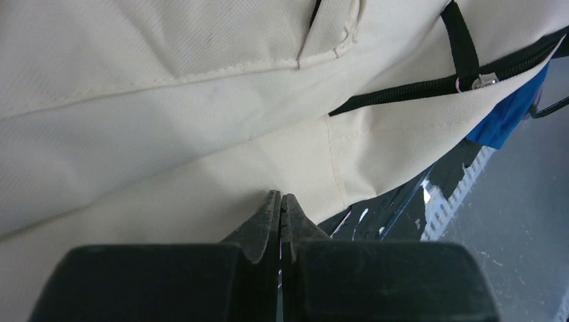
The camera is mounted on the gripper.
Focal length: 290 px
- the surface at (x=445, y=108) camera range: 16 centimeters
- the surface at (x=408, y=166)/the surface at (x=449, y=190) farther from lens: the surface at (x=449, y=190)
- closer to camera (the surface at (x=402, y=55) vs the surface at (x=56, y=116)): the surface at (x=56, y=116)
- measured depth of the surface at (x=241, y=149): 16 centimeters
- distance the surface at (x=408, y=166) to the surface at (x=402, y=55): 6 centimeters
